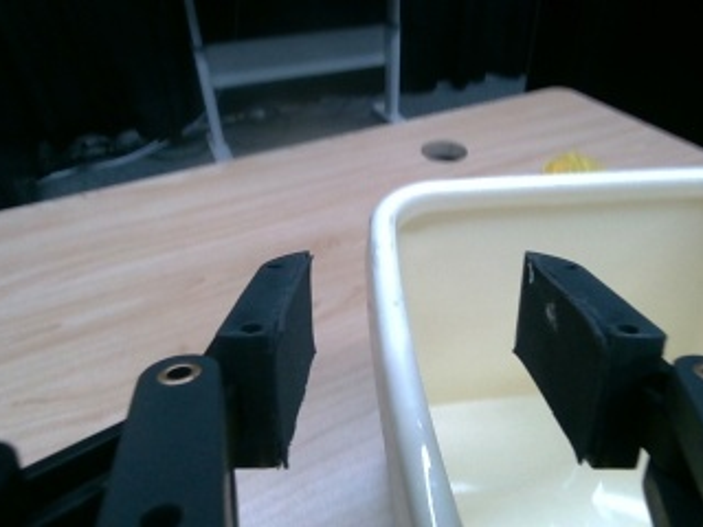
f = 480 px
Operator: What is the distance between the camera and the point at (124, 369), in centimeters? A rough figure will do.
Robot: It's 30 cm away.
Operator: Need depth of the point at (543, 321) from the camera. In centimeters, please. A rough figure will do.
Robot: Maybe 9 cm.
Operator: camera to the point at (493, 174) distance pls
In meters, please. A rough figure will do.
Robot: About 0.47 m from the camera.
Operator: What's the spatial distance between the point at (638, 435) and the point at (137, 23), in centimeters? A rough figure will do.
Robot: 198 cm or so.
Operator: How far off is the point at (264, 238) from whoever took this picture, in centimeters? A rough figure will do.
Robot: 40 cm, roughly.
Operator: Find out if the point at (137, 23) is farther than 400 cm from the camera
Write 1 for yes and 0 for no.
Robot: 0
